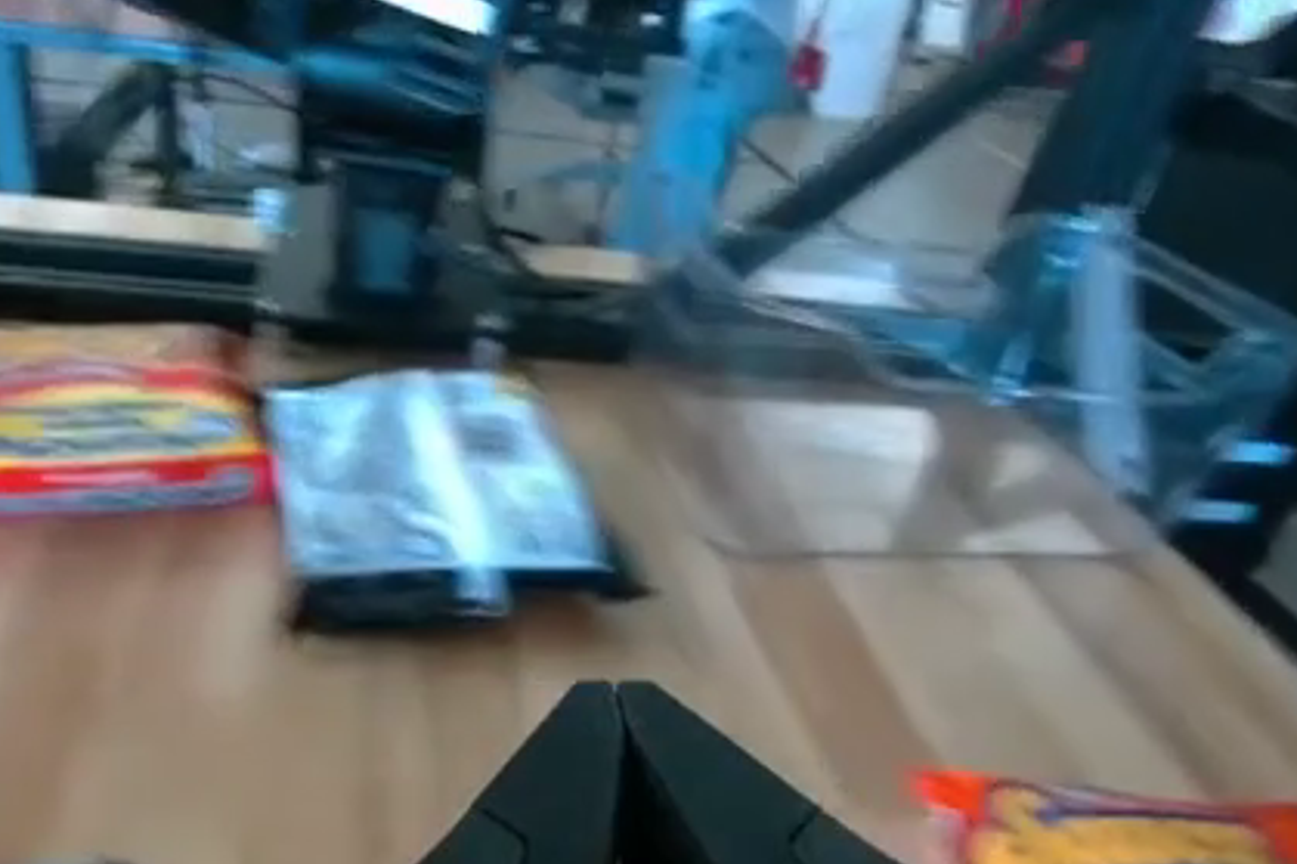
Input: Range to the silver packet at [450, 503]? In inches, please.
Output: 13.9 inches, roughly.
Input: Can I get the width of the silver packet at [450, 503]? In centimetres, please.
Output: Best guess: 10.8 centimetres.
